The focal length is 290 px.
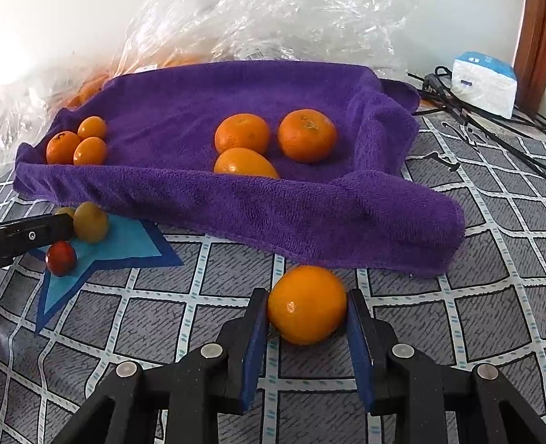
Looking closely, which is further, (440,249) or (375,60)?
(375,60)

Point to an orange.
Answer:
(307,303)

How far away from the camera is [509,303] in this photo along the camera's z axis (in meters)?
0.102

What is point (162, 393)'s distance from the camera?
6.5 centimetres

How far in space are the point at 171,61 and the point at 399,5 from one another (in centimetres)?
32.0

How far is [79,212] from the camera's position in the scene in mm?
163

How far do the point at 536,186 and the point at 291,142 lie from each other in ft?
0.709

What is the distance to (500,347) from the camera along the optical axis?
9.2 centimetres

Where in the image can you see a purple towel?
[218,103]

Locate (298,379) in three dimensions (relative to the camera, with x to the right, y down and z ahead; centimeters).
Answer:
(0.9, 6.6, 10.7)

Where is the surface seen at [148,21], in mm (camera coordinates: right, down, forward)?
(-207, -311, 337)

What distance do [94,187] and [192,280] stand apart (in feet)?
0.345

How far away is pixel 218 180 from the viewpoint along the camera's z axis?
0.144 metres

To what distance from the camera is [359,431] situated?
8.8 centimetres

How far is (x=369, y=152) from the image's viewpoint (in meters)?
0.153

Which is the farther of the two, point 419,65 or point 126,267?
point 419,65

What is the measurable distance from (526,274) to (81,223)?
27.9cm

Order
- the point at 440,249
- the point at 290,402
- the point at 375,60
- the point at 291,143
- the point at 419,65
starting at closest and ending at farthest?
1. the point at 290,402
2. the point at 440,249
3. the point at 291,143
4. the point at 375,60
5. the point at 419,65

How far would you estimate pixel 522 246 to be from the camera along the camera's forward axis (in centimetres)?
12.7
